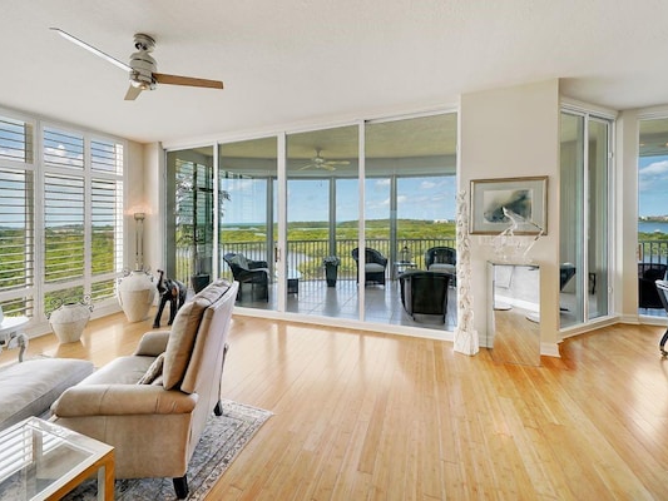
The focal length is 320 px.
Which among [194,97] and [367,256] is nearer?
[194,97]

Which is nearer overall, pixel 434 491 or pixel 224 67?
pixel 434 491

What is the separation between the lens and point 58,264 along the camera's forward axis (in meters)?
4.28

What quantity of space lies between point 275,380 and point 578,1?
11.9ft

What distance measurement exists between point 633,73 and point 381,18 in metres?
2.88

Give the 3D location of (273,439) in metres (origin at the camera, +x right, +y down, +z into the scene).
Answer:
(-0.40, 1.24, 2.09)

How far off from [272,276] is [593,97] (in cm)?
474

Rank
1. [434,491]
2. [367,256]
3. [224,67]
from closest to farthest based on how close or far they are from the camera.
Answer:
[434,491] < [224,67] < [367,256]

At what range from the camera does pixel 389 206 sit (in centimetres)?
436

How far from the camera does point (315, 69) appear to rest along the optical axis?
309 centimetres

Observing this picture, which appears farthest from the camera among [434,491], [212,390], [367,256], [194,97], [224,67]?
[367,256]

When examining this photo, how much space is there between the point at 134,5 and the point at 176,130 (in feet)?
10.2

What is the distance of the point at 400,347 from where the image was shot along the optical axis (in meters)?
3.76

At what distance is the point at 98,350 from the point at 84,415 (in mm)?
2555

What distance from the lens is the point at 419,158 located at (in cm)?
427

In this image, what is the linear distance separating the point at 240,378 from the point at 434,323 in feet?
8.22

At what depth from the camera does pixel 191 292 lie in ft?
18.1

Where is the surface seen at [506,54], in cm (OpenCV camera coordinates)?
(151, -173, 294)

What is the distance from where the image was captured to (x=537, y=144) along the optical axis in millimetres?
3600

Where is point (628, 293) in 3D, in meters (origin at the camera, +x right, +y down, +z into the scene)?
(4.02, 0.59, 4.71)

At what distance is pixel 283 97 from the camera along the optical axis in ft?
12.3

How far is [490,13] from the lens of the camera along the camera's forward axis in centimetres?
235

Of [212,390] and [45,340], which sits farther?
[45,340]
